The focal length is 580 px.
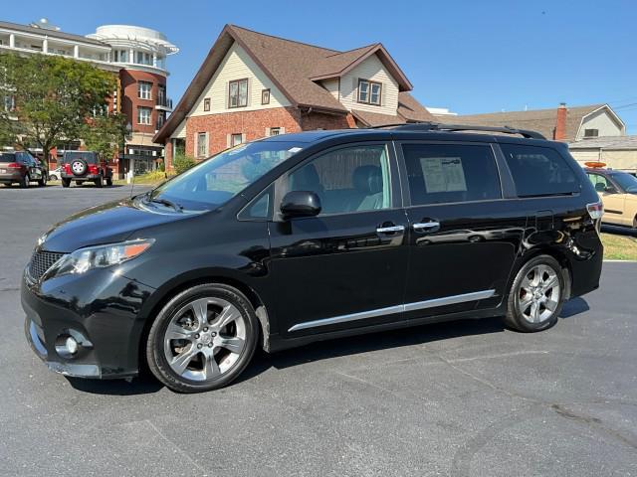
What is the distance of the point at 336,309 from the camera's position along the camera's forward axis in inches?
173

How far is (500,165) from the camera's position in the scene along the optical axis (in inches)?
210

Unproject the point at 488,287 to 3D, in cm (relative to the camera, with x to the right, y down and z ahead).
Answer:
(152, 44, 521)

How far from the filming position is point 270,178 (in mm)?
4242

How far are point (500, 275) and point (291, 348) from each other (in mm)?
2056

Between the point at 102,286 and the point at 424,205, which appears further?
the point at 424,205

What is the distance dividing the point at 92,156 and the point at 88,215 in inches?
1093

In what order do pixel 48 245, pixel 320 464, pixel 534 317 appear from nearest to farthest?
1. pixel 320 464
2. pixel 48 245
3. pixel 534 317

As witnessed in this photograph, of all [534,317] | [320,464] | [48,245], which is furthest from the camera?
[534,317]

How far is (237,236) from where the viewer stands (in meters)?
3.98

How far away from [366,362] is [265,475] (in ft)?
5.94

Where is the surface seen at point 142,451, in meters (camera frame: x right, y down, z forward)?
(-0.96, 1.16, 3.17)

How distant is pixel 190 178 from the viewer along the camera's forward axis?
5.02 m

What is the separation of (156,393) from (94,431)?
61 centimetres

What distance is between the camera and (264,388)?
410cm

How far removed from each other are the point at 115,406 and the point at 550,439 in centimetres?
269

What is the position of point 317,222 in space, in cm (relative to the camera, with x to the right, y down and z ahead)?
(-1, -12, 427)

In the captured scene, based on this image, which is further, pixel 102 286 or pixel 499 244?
pixel 499 244

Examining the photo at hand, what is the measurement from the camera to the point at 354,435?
3.44 metres

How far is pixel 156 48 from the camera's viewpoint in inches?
2840

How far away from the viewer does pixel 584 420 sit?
3.76 m

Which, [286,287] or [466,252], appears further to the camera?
[466,252]

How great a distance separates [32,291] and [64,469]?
133 centimetres
